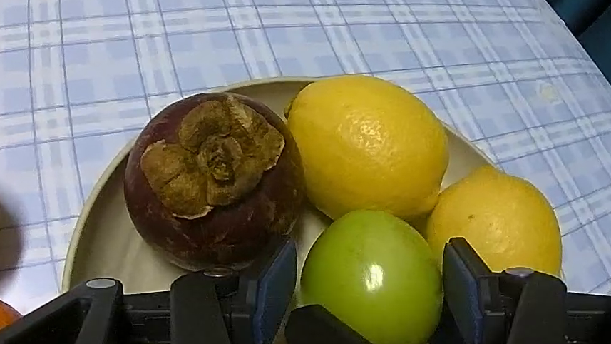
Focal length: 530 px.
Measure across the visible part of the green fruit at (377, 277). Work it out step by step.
True size ~ 4.6 cm
Opposite edges: (313, 244), (441, 310)
Apparent size = sqrt((441 - 313)**2 + (310 - 244)**2) = 144 px
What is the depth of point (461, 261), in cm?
13.1
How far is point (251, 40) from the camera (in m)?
0.263
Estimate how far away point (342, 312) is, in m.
0.151
